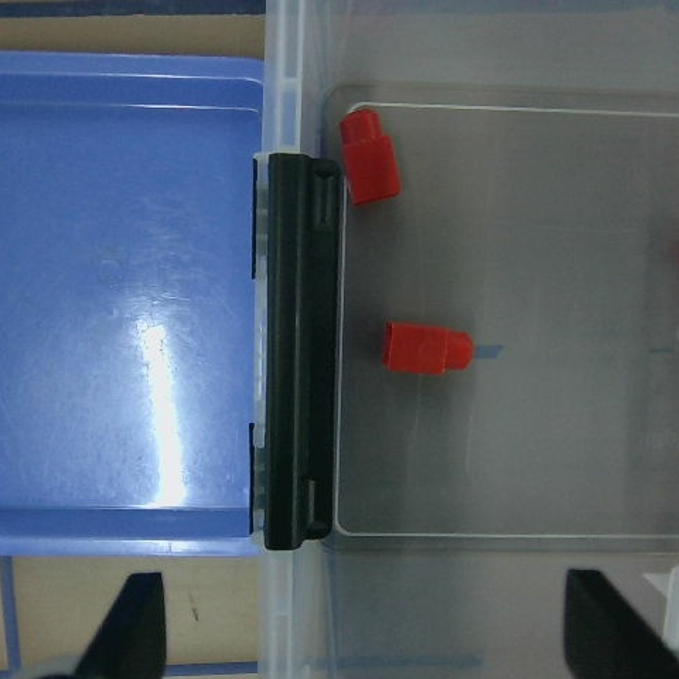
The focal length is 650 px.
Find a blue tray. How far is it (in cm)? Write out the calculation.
Position in the image: (74, 187)
Edge pixels: (64, 553), (76, 56)
Apparent size = sqrt((76 - 64)^2 + (553 - 56)^2) = 497 px
Real size: about 33.3 cm
Distance from the camera = focal length * real size / apparent size = 650 * 33.3 / 497 = 43.6 cm
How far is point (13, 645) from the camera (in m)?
0.49
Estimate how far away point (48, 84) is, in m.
0.42
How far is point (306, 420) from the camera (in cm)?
30.1
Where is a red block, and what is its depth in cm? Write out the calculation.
Position in the image: (422, 350)
Edge pixels: (383, 345), (472, 355)
Apparent size = sqrt((472 - 383)^2 + (355 - 345)^2) = 90 px
Real size: about 6.1 cm
Distance from the camera = focal length * real size / apparent size = 650 * 6.1 / 90 = 44.1 cm
